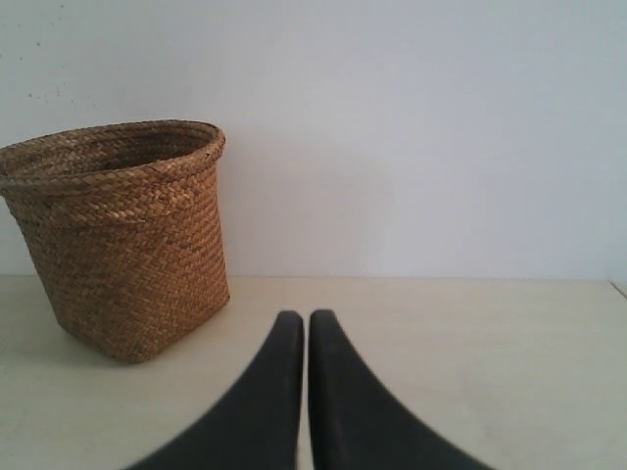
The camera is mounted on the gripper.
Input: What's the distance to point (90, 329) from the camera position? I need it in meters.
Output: The depth is 0.536 meters.
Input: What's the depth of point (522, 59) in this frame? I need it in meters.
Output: 0.567 meters or so.
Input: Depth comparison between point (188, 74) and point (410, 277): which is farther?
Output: Point (410, 277), it's more distant.
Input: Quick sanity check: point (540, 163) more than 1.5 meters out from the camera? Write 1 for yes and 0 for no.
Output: 0
